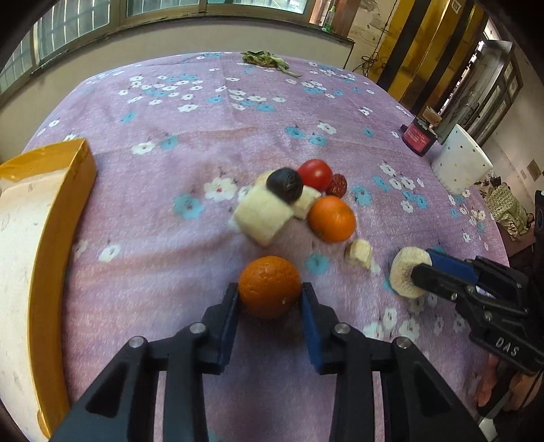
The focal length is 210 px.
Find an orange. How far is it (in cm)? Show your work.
Location: (271, 286)
Edge pixels: (246, 309), (292, 263)
Size in the image = sqrt((292 - 246)**2 + (309 - 263)**2) = 65 px
Actual size ~ 3.4 cm
Depth = focal length * actual size / size in the image = 210 * 3.4 / 65 = 11.0 cm
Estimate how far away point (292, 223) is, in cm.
16.0
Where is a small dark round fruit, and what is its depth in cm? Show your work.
Location: (284, 183)
Edge pixels: (272, 173), (301, 194)
Size in the image = sqrt((301 - 272)**2 + (194 - 173)**2) = 36 px
Actual size ~ 2.5 cm
Depth = focal length * actual size / size in the image = 210 * 2.5 / 36 = 14.6 cm
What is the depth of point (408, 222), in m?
0.19
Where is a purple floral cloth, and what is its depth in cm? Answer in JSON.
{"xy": [180, 132], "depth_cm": 19.2}
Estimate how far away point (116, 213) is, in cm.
13.7
